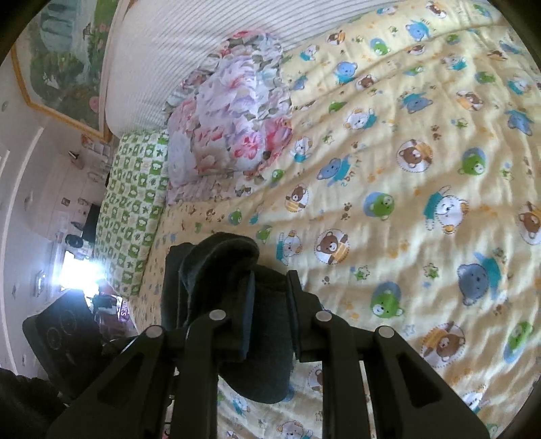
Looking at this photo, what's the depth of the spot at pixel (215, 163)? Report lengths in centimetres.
34.5

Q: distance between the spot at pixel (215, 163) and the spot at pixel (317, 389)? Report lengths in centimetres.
35.0

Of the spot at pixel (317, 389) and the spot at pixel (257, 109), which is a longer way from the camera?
spot at pixel (257, 109)

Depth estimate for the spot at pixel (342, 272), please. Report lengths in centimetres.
15.4

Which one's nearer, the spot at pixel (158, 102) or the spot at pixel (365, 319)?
spot at pixel (365, 319)

